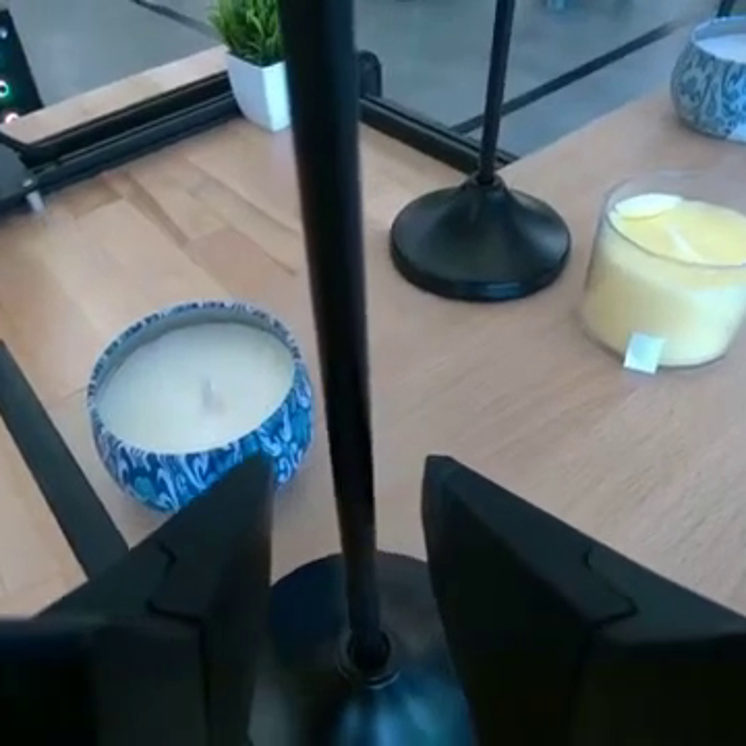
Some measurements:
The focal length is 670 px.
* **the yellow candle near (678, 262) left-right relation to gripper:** Right
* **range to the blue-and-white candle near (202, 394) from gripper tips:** 81mm
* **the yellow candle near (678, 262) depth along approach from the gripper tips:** 91mm
